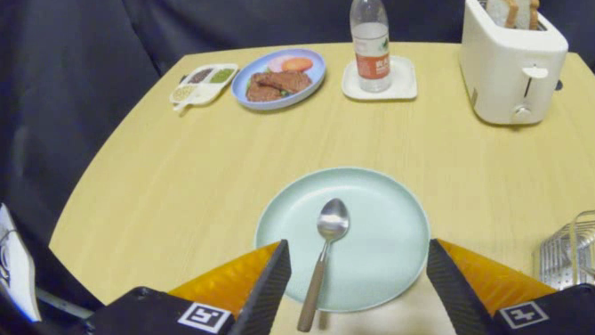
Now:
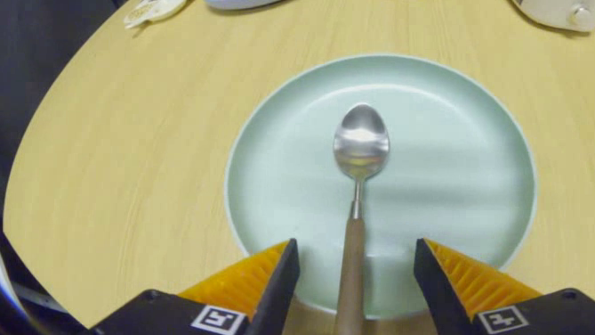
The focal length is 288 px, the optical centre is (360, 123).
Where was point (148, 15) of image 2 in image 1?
[190, 99]
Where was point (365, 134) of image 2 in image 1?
[335, 217]
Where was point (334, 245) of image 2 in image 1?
[310, 276]
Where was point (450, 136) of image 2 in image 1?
[386, 220]
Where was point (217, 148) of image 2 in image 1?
[249, 217]
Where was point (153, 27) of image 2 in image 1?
[195, 110]
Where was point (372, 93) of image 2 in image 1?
[343, 191]
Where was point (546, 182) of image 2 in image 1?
hidden
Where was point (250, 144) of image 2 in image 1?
[269, 219]
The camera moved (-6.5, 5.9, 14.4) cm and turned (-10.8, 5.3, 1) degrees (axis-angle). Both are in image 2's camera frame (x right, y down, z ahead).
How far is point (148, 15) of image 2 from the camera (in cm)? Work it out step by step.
Match in image 1: (190, 99)
Lens distortion: too large to triangulate
Depth by eye ~ 35.4 cm
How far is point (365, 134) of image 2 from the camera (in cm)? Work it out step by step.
Match in image 1: (335, 217)
Lens distortion: too large to triangulate
Depth by eye ~ 20.4 cm
